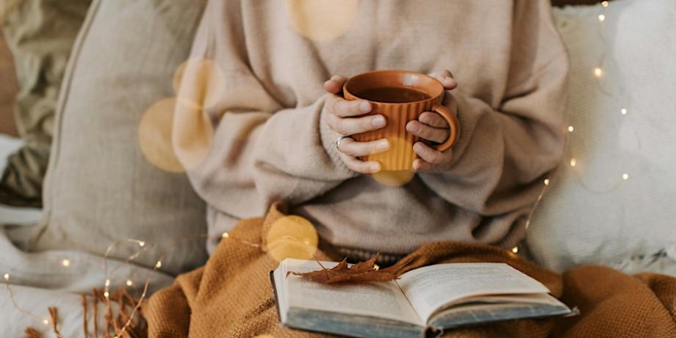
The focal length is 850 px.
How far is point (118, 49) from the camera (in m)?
1.15
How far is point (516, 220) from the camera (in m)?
1.10
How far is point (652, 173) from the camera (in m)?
1.05
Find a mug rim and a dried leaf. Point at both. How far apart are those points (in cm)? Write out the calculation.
Mug rim: pixel (397, 71), depth ≈ 89.9 cm
Dried leaf: pixel (354, 272), depth ≈ 83.2 cm
Offset in the image plane ≈ 21.1 cm
Depth offset = 89.9 − 83.2 = 6.7 cm
Total distance = √(offset in the image plane² + depth offset²) = √(21.1² + 6.7²) = 22.1 cm
